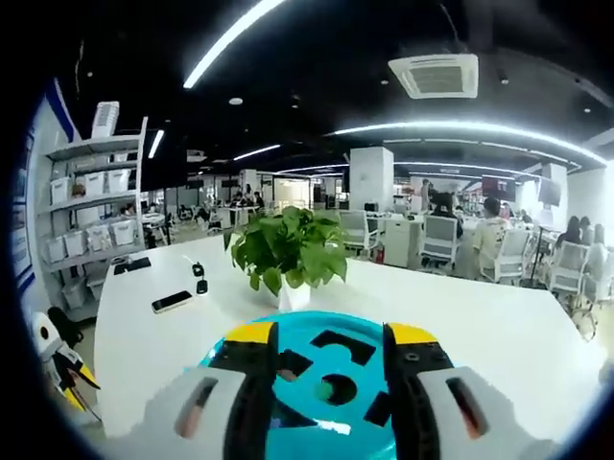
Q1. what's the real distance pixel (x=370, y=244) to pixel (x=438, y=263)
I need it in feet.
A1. 3.7 feet

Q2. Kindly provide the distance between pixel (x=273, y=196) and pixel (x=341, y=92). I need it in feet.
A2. 12.0 feet

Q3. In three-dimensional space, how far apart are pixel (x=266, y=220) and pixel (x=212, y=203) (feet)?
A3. 19.7 feet

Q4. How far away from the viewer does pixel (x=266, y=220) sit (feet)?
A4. 1.6 feet

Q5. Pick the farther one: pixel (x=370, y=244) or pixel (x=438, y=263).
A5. pixel (x=370, y=244)

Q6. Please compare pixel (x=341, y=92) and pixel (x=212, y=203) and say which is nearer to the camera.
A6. pixel (x=341, y=92)

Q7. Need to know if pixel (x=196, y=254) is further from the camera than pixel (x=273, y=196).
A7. no

